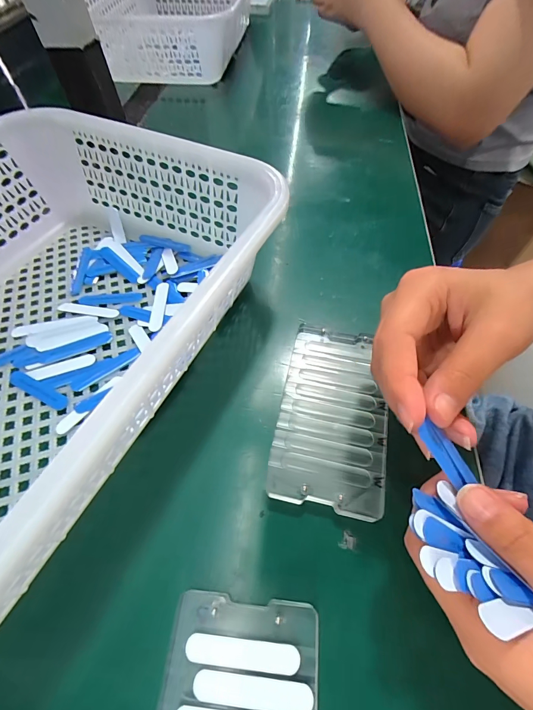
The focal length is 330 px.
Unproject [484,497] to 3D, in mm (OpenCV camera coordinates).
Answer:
(89, 58, 135)

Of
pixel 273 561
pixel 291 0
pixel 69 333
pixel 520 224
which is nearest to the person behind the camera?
pixel 273 561

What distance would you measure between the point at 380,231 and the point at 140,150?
0.222 metres

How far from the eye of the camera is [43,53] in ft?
1.100

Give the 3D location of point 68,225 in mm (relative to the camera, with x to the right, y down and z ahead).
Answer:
(-198, -130, 331)

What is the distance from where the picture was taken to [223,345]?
0.830 ft

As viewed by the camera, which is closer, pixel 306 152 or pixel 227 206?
pixel 227 206

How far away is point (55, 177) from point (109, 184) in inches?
2.14

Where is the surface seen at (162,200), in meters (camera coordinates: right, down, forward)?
(-0.091, -0.135, 0.290)

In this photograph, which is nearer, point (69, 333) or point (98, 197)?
point (69, 333)

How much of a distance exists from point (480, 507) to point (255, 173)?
0.236 meters

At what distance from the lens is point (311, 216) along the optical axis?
33.4 cm

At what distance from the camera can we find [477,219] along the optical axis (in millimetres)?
625

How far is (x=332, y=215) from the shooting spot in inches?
13.11

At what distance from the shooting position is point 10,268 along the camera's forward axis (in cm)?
29.4

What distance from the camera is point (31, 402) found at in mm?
226

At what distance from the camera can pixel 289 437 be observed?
7.88 inches

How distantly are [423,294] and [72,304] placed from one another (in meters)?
0.260

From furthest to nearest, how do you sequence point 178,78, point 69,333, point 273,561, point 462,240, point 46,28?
point 462,240, point 178,78, point 46,28, point 69,333, point 273,561

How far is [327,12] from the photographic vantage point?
496 mm

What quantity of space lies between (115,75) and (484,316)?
67.3cm

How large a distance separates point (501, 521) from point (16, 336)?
0.320 metres
